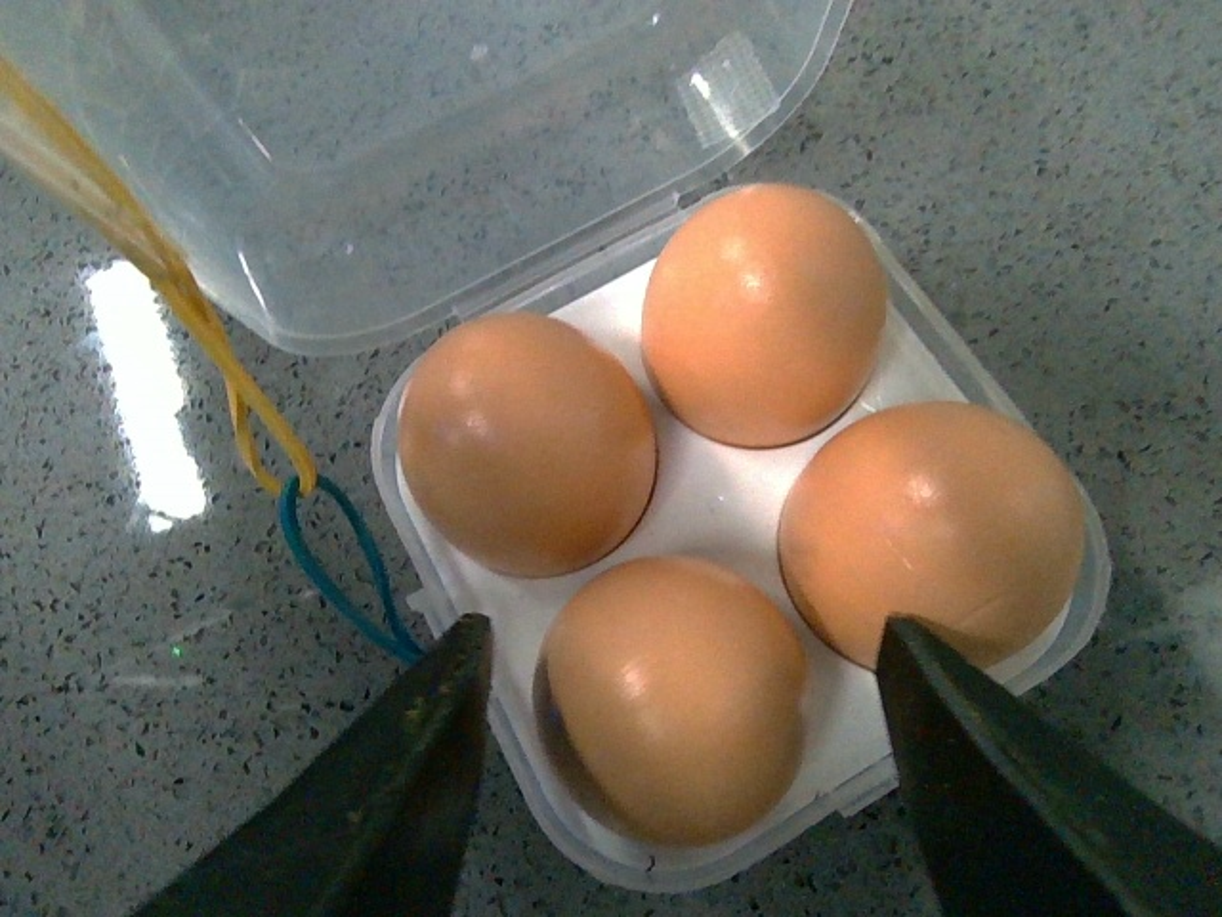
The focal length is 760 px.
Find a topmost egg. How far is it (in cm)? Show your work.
Pixel: (766, 297)
Opposite edges: (735, 443), (792, 185)
Size in pixels = √((792 − 735)² + (443 − 185)²) = 264 px
True size ≈ 4.3 cm
Depth = focal length × true size / size in pixels = 760 × 4.3 / 264 = 12.4 cm
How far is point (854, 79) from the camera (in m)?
0.202
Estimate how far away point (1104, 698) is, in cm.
14.4
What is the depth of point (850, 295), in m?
0.119
